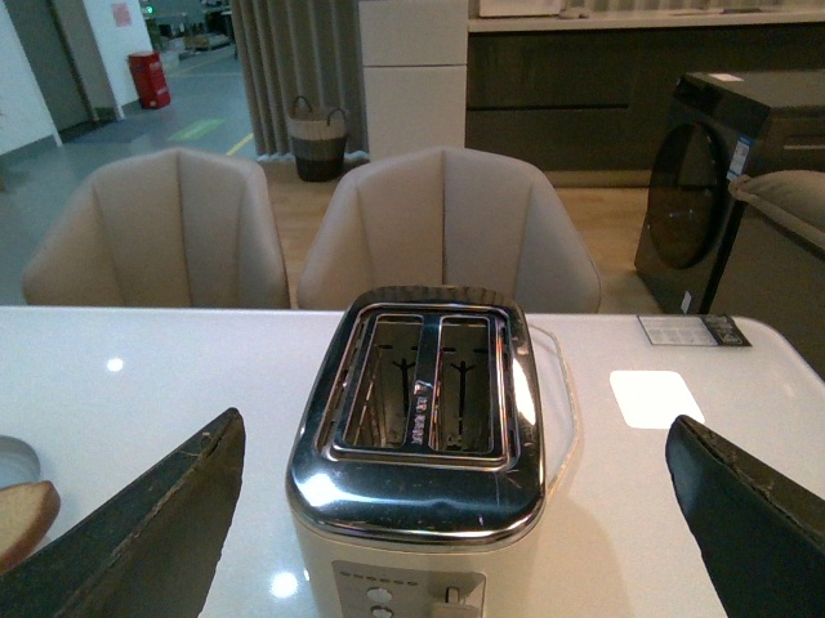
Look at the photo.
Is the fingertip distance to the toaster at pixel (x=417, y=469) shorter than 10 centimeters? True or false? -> False.
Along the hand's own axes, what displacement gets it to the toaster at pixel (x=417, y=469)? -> Left: 0.6 centimeters / down: 14.5 centimeters / forward: 12.6 centimeters.
